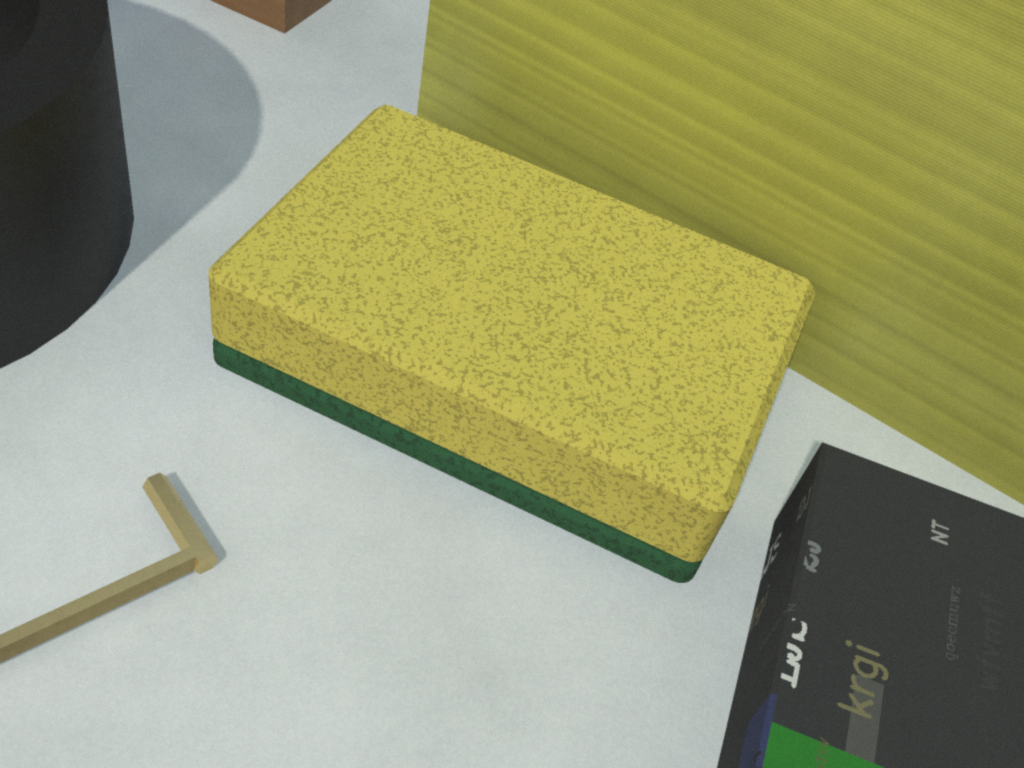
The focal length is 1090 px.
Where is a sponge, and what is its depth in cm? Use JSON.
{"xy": [515, 334], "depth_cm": 19.1}
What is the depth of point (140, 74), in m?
0.26
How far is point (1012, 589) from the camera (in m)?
0.17
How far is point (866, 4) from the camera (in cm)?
18.0
